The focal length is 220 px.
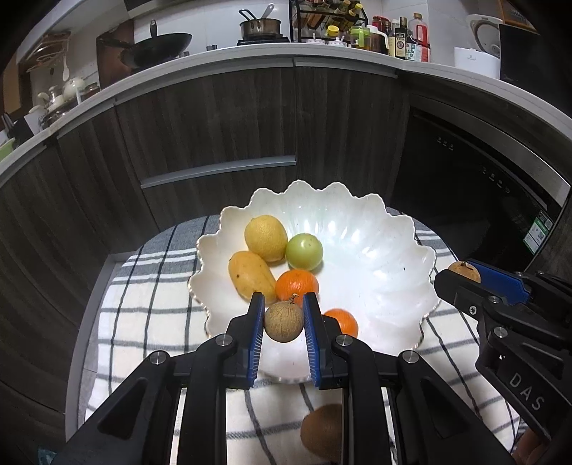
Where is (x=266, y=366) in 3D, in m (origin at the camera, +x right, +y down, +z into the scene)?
(-0.014, 0.101, 0.159)

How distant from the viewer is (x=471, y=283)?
0.09 meters

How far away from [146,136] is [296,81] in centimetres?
51.1

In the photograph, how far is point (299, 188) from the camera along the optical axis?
33.5 cm

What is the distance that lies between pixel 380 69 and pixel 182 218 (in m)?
0.92

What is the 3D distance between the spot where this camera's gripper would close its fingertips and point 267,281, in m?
0.12

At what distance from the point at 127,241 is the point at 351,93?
3.611ft

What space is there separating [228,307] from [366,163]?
73.7 cm

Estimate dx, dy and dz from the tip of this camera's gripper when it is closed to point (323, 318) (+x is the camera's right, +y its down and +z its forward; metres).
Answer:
(0.019, 0.001, -0.032)

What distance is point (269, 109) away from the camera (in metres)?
0.59

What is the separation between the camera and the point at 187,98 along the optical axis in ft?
1.69

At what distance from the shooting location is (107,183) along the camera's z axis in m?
0.64

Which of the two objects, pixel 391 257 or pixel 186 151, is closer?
pixel 391 257

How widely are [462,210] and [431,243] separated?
0.27 meters

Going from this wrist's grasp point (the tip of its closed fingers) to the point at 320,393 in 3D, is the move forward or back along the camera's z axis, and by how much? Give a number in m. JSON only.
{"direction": "forward", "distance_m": 0.055}

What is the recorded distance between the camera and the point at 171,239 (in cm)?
36.0

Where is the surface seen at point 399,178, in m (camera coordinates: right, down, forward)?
(0.451, -0.253, 0.749)

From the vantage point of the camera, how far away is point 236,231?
0.30 meters

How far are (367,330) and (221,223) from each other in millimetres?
227

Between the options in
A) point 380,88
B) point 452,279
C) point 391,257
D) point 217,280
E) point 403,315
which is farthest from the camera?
point 380,88

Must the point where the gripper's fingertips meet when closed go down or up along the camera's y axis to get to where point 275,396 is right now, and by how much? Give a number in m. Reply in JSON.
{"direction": "down", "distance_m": 0.122}

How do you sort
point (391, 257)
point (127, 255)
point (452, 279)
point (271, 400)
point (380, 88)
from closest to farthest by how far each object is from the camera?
1. point (452, 279)
2. point (271, 400)
3. point (391, 257)
4. point (380, 88)
5. point (127, 255)

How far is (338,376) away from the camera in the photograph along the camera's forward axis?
6.5cm

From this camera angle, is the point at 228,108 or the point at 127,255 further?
the point at 127,255

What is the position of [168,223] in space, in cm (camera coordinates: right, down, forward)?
(-47.9, -8.0, 82.6)

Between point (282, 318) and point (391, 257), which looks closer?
point (282, 318)

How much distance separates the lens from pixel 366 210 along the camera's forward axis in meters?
0.31
